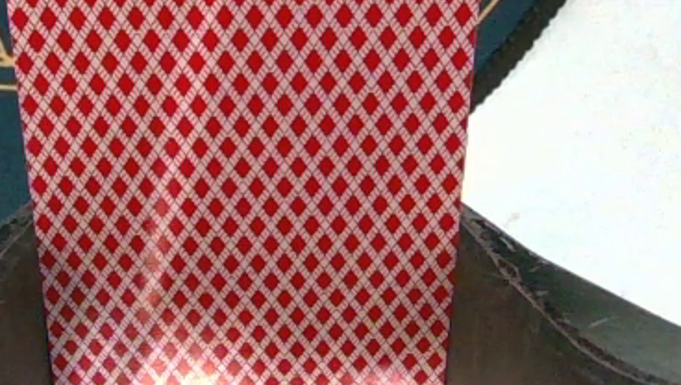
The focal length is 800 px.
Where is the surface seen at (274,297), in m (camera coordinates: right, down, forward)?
(-0.010, 0.015, 0.120)

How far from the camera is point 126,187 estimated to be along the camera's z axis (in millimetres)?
111

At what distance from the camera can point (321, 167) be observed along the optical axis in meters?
0.11

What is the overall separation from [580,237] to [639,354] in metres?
0.21

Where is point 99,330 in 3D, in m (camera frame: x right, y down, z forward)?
(-0.037, 0.021, 0.119)

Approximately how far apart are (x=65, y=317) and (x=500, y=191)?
18.2 centimetres

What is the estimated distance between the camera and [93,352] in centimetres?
12.1

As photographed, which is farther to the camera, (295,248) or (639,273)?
(639,273)

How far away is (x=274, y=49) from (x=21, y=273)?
4.7cm

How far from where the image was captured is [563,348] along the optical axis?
0.08 metres

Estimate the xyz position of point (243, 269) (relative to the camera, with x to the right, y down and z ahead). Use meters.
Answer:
(-0.014, 0.011, 0.118)

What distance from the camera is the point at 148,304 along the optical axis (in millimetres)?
118

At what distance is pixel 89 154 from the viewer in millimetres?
109

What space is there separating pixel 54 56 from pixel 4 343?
0.126 feet

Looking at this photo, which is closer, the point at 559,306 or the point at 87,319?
the point at 559,306

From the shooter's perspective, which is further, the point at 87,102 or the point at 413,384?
the point at 413,384

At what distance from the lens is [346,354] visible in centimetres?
12.5

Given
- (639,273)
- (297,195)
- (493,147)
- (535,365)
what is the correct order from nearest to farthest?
(535,365) < (297,195) < (493,147) < (639,273)

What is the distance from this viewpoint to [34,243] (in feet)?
0.37

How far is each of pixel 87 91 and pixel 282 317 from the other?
4.4 centimetres

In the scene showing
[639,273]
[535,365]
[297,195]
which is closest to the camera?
[535,365]

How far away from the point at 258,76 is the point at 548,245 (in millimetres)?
196

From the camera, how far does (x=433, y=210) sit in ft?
0.39
